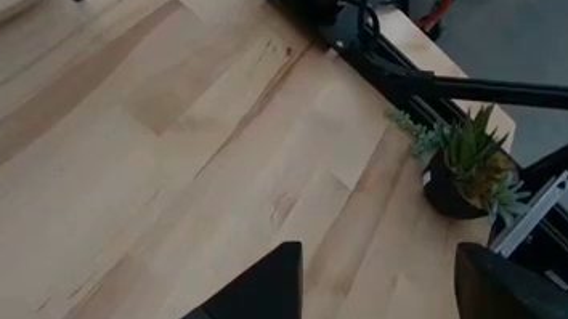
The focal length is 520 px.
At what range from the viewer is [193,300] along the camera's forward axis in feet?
1.402

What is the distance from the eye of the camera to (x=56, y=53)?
472 millimetres

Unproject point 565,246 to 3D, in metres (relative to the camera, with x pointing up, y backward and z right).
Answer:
(-0.124, -0.704, 0.405)

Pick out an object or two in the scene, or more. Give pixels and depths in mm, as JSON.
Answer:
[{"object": "plant", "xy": [464, 165], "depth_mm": 568}]

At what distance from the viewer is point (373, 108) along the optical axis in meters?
0.656

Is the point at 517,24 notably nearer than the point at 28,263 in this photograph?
No

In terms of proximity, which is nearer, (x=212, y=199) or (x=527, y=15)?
(x=212, y=199)

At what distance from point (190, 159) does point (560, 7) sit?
3.963 m

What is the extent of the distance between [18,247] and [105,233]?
60mm

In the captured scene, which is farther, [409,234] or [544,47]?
[544,47]

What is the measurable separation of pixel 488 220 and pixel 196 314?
66.6 centimetres

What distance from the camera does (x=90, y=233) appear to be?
0.414 meters

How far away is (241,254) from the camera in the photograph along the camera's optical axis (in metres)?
0.468

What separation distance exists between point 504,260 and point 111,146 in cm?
41.1

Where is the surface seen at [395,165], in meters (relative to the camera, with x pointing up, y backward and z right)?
(-0.008, -0.627, 0.137)

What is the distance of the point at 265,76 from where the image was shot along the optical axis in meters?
0.586

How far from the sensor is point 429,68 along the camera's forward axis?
0.750 m

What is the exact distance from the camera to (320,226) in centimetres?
52.6
